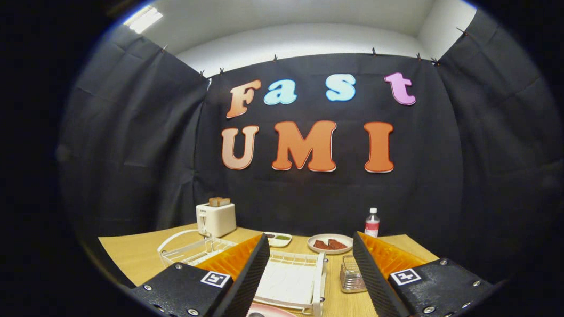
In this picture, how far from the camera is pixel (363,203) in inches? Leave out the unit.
29.8
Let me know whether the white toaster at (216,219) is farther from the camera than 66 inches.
No
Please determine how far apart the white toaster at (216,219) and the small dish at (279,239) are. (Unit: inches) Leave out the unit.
11.3
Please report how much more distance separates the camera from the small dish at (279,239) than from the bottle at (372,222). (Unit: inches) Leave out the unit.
4.8
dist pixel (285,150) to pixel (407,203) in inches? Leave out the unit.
28.2
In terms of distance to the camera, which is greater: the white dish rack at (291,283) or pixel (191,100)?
pixel (191,100)
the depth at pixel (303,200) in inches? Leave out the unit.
34.0
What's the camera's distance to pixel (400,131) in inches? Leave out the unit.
29.4
